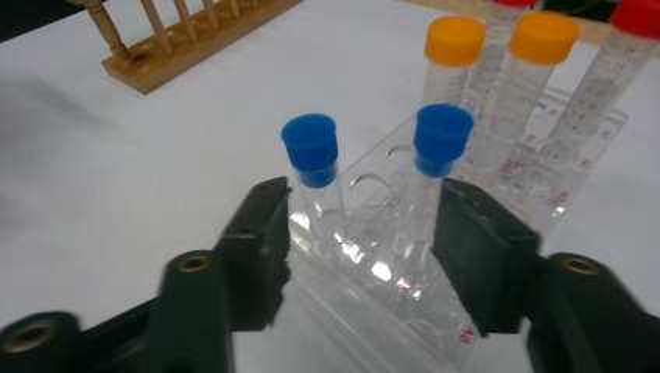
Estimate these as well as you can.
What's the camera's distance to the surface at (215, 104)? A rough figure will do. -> ~305 millimeters
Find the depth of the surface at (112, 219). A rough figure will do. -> ~230 millimeters
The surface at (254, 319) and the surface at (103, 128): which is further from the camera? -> The surface at (103, 128)
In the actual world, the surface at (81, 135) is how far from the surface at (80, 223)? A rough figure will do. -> ~100 millimeters
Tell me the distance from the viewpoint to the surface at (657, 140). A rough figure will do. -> ~244 millimeters
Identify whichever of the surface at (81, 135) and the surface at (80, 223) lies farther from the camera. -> The surface at (81, 135)
